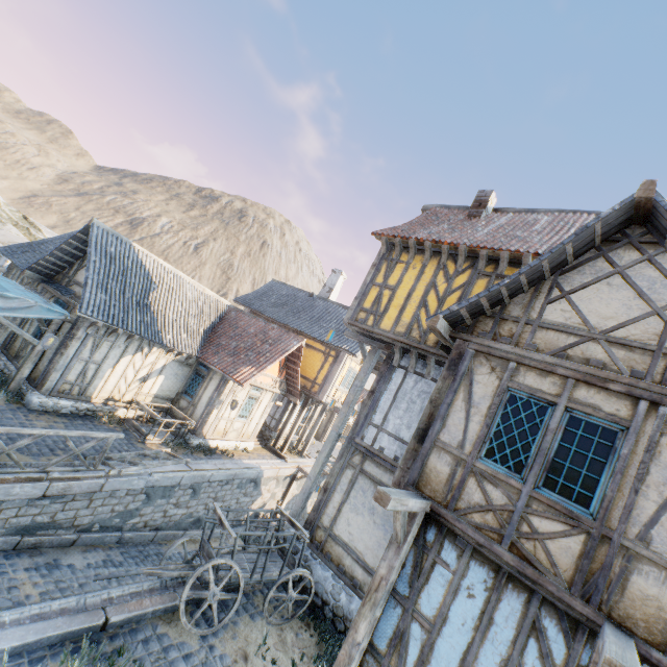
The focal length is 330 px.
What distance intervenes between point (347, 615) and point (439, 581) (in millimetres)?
3665

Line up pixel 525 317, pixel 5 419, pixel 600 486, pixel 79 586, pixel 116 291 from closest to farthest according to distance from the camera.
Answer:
pixel 600 486, pixel 525 317, pixel 79 586, pixel 5 419, pixel 116 291

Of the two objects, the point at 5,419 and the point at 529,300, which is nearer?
the point at 529,300

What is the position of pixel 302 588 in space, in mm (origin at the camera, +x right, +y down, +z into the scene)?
(-771, 6393, 8367)

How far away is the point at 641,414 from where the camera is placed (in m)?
4.56

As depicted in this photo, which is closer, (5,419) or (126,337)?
(5,419)

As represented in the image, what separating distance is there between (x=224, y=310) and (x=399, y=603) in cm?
1577

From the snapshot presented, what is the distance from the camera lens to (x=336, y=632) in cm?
758

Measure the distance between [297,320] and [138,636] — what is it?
16.7 m

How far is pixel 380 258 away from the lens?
10.6 metres

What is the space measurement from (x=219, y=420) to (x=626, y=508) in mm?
14088

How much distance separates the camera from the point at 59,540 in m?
8.59

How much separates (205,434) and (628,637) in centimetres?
1415

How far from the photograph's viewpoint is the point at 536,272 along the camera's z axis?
5863 mm

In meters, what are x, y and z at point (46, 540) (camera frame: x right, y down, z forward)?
(-7.14, 5.15, 8.30)

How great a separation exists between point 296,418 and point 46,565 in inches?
492

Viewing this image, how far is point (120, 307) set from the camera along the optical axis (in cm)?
1212

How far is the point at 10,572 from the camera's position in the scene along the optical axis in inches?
282

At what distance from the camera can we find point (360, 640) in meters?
5.14

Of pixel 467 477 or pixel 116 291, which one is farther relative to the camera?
pixel 116 291

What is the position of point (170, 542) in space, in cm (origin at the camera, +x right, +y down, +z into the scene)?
(-584, 748, 1195)

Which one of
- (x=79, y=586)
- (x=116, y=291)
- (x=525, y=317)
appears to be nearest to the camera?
(x=525, y=317)

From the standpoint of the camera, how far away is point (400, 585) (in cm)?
560
